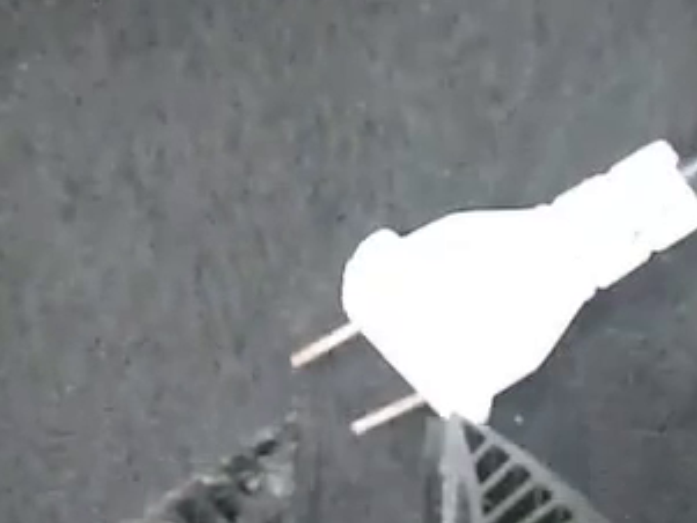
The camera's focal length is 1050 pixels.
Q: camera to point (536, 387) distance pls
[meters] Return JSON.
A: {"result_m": 0.132}
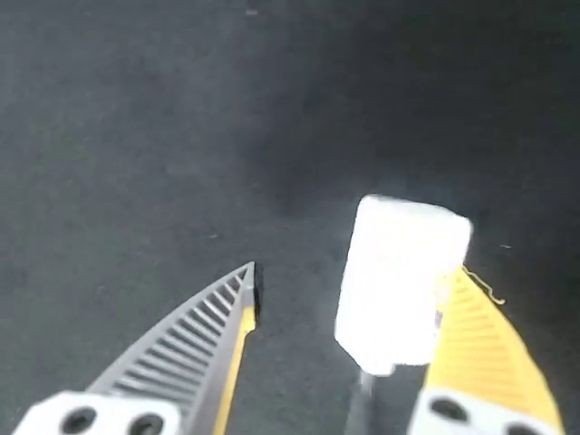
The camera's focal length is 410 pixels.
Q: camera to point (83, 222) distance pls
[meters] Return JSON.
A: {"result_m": 0.161}
